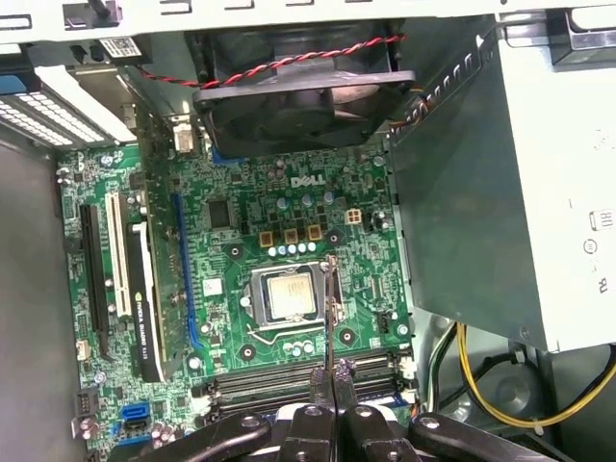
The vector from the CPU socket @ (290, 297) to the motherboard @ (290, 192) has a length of 3.1 in.
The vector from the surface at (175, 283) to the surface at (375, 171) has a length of 6.7 in.
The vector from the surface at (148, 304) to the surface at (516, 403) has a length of 11.6 in.
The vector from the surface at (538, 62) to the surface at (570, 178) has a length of 2.1 in.
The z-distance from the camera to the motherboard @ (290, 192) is 11.5 in.
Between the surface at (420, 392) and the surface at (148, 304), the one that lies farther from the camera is the surface at (420, 392).
